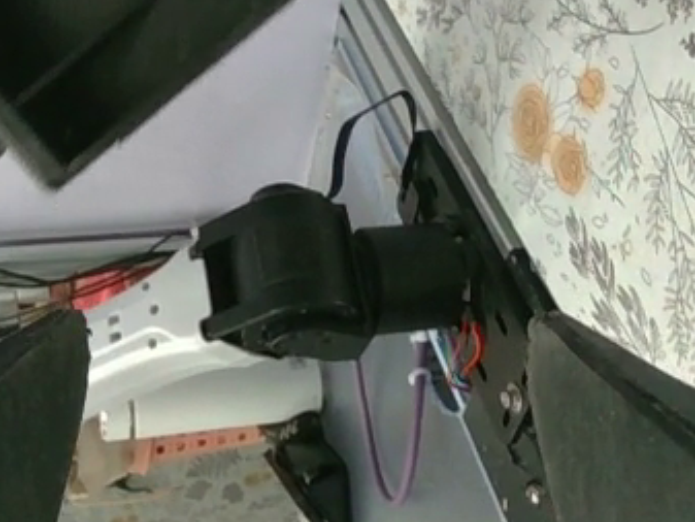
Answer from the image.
Between the spot at pixel (108, 516) and the spot at pixel (473, 29), the one more in the foreground is the spot at pixel (473, 29).
Between the spot at pixel (446, 331) and the spot at pixel (597, 199), the one more in the foreground is the spot at pixel (597, 199).
Between the spot at pixel (673, 291) and the spot at pixel (522, 487), the one more in the foreground is the spot at pixel (673, 291).
In camera coordinates, the spot at pixel (196, 254) has a depth of 48.7 cm.
The straight-line distance between the spot at pixel (673, 291) and the spot at pixel (522, 487) is 16.7 cm.
